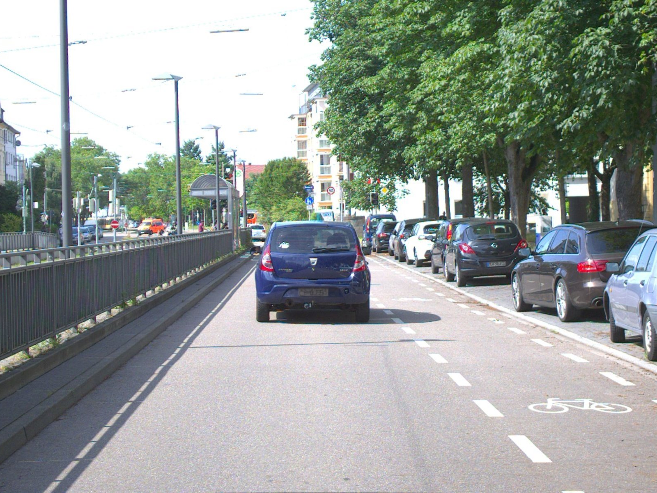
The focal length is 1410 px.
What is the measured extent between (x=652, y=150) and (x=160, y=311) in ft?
37.1

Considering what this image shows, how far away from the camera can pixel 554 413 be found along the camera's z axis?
36.5 ft

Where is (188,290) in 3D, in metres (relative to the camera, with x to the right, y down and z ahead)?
(-2.65, 0.82, 26.60)

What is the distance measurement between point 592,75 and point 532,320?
20.4ft

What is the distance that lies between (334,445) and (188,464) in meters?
1.16

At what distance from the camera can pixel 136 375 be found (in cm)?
1370

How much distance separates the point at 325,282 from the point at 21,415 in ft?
32.8

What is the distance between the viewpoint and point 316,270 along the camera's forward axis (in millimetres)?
19843

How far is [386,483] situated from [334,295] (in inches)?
464

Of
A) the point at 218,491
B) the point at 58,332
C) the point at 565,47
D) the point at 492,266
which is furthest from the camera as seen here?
the point at 492,266

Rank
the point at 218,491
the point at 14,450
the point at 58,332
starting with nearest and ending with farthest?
1. the point at 218,491
2. the point at 14,450
3. the point at 58,332

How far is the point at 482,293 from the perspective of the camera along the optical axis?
29.4 metres

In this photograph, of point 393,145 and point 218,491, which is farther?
point 393,145

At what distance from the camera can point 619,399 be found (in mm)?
11987

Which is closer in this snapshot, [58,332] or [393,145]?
[58,332]

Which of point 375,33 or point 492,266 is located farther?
point 375,33

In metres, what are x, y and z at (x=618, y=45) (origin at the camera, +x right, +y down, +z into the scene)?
(4.92, -3.39, 23.94)

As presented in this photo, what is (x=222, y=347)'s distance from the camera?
54.6 ft

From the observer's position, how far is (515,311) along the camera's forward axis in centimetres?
2393

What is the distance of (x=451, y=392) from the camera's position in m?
12.4

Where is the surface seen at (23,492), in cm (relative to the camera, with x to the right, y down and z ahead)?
(-172, 137, 791)

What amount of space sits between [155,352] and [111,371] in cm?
305

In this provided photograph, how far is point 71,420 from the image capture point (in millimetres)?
10611
